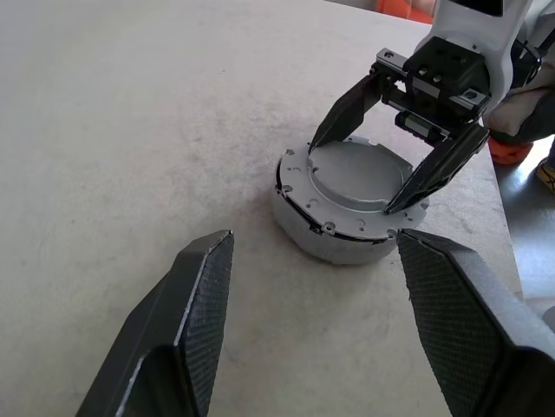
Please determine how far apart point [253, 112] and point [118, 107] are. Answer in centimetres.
12.0
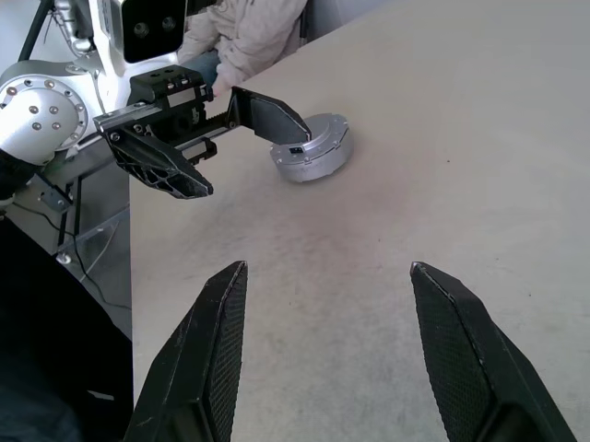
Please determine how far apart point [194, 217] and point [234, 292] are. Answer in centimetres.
35.5
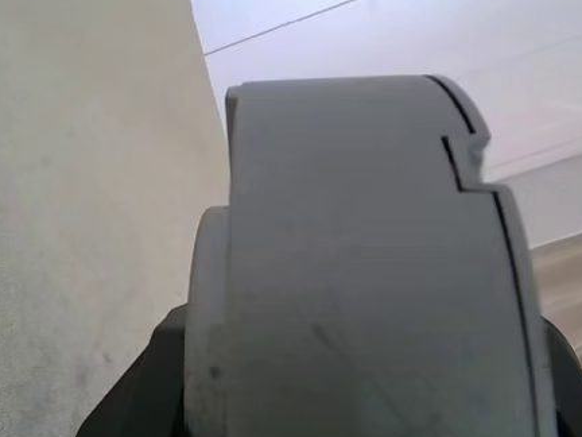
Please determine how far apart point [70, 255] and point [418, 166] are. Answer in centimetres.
21.4
